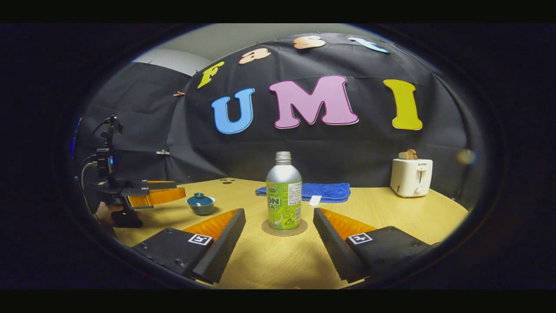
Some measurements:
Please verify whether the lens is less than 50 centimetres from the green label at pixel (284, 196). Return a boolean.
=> True
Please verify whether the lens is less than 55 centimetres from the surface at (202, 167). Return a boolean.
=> False
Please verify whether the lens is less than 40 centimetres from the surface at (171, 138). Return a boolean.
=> False
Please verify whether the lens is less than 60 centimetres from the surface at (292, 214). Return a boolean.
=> True
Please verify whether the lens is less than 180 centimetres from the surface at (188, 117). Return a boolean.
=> True
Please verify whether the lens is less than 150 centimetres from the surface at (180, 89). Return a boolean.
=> True
